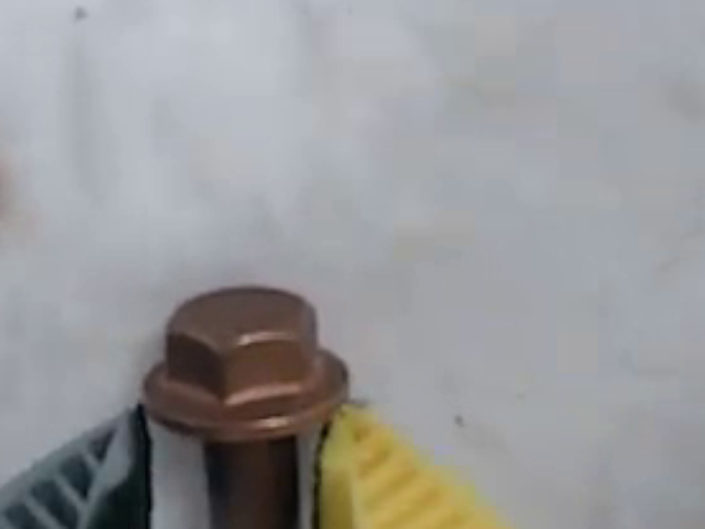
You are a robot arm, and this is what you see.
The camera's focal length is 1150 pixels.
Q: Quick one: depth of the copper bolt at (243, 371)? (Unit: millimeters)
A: Approximately 111 millimetres
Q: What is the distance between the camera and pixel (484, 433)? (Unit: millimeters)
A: Approximately 133 millimetres
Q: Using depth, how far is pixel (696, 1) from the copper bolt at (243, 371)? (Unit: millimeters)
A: Approximately 61 millimetres
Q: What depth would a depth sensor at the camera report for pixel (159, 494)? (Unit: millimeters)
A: Approximately 131 millimetres
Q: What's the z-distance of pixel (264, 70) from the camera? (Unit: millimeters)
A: Approximately 123 millimetres
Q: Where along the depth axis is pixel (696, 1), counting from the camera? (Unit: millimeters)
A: Approximately 125 millimetres
